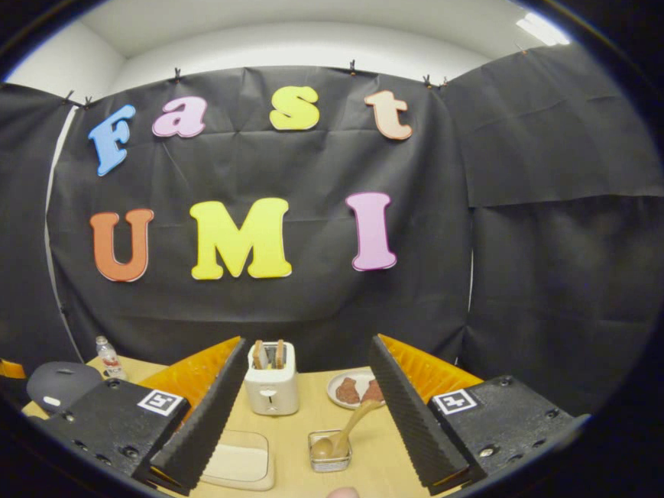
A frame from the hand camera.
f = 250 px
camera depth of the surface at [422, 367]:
10.6 cm
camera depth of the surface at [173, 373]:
8.4 cm
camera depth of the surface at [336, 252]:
90.3 cm
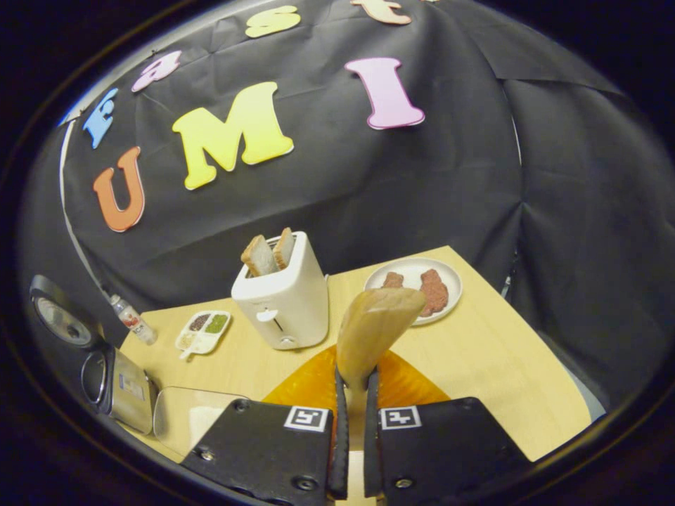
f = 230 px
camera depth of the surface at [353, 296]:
48.9 cm
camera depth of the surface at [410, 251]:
73.6 cm
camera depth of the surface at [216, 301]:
61.4 cm
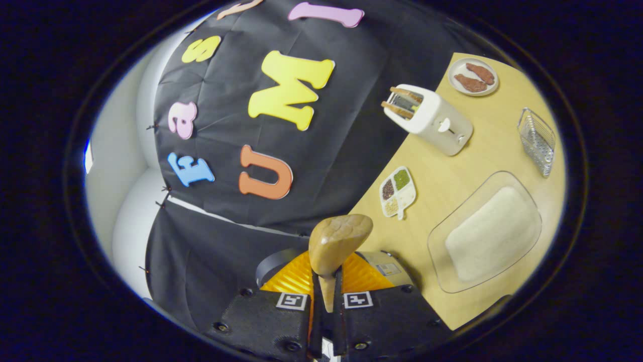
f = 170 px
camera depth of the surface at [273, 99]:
58.0 cm
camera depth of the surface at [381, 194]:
61.6 cm
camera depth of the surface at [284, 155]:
73.6 cm
